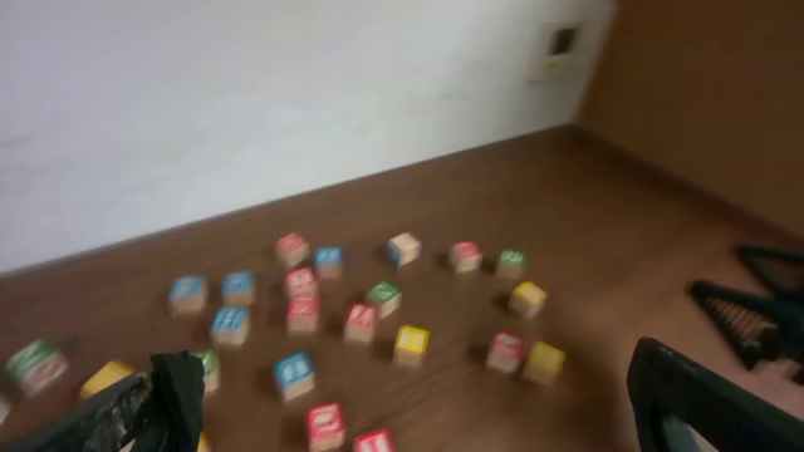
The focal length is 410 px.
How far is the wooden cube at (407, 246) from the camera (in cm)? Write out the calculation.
Real size ≈ 4.9 cm
Edge pixels: (388, 256), (419, 241)
Size in the image = √((419 - 388)² + (256 - 241)²) = 34 px
Distance from the camera = focal length · real size / size in the image = 410 · 4.9 / 34 = 59.1 cm
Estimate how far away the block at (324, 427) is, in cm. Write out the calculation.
Real size ≈ 3.2 cm
Edge pixels: (308, 429), (343, 425)
Size in the image = √((343 - 308)² + (429 - 425)²) = 35 px
Distance from the camera = focal length · real size / size in the image = 410 · 3.2 / 35 = 37.5 cm
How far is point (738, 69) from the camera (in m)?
0.785
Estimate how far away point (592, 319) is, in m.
0.555
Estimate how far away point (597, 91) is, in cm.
101.9
